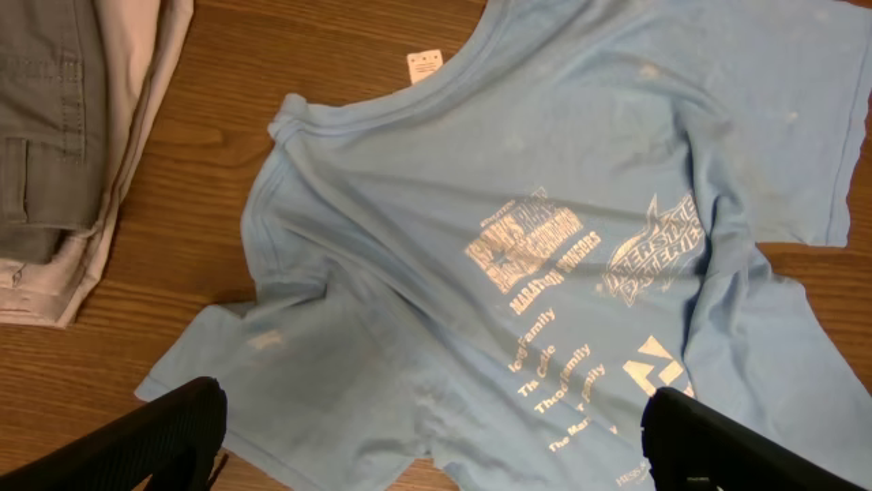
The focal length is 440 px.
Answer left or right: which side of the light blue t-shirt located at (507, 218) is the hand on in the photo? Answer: Left.
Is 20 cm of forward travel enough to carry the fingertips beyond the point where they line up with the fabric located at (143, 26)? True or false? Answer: False.
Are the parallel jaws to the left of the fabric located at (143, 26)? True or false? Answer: False.
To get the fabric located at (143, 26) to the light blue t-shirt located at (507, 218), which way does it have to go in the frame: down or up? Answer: Down.
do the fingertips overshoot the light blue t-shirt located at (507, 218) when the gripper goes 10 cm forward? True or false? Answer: False.
